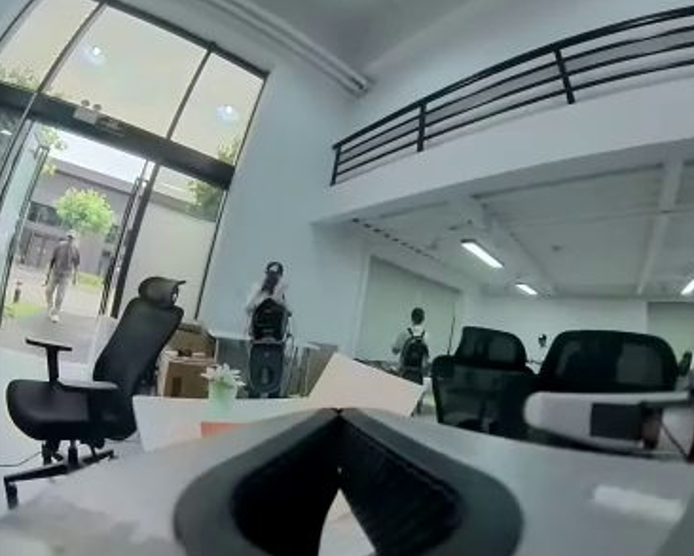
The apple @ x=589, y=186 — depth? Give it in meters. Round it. can't see any apple
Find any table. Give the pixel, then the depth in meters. x=171, y=420, 0.6m
